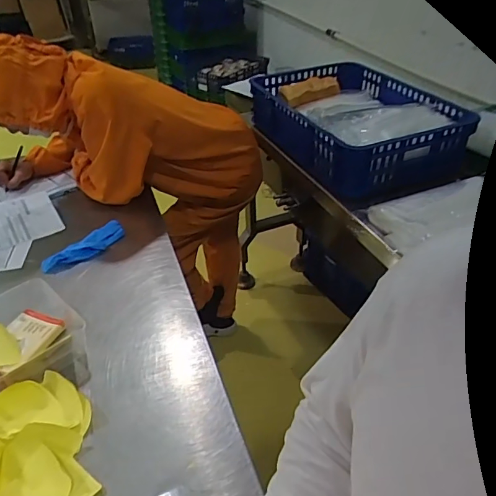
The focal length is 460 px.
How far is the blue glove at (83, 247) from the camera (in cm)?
105.1
